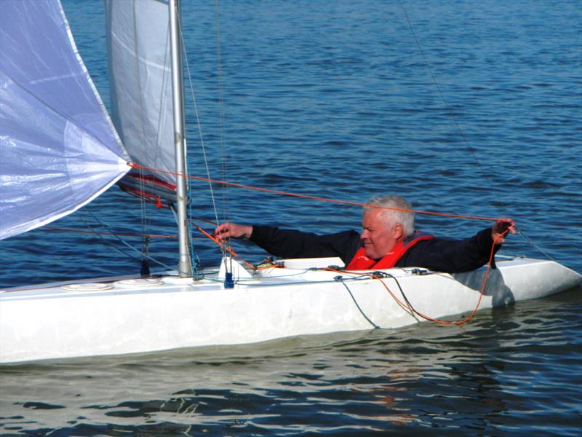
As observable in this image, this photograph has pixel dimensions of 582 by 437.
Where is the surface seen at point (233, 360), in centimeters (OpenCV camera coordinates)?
(-33, 83, 1212)

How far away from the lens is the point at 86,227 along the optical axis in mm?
19641

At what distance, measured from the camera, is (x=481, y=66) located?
38062mm

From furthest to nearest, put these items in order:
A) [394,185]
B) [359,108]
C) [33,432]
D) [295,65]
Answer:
[295,65]
[359,108]
[394,185]
[33,432]

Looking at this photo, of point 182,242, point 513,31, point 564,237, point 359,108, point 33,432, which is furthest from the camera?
point 513,31

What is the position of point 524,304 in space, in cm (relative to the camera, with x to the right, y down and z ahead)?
(166, 61, 1469)

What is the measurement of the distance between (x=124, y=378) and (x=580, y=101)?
21.1 meters

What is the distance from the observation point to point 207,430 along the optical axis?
1037 centimetres

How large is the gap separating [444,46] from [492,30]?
4431 millimetres

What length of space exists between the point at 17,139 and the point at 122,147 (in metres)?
0.67

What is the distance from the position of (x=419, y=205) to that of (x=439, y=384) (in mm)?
9300

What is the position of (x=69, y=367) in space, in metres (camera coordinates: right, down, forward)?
(-1.26, 0.85, 11.77)

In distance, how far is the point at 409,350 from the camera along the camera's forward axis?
12.7m

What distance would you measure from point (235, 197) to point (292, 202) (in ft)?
2.54

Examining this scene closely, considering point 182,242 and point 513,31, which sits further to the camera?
point 513,31

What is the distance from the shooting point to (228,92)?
32.8m

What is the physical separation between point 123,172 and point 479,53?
29.2 metres

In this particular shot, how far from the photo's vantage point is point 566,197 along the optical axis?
2117 cm

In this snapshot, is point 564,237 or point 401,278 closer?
point 401,278

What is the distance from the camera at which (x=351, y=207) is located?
20656 millimetres

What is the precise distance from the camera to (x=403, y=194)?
21844 millimetres

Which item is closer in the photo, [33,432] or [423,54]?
[33,432]

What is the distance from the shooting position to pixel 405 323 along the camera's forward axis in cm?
1330
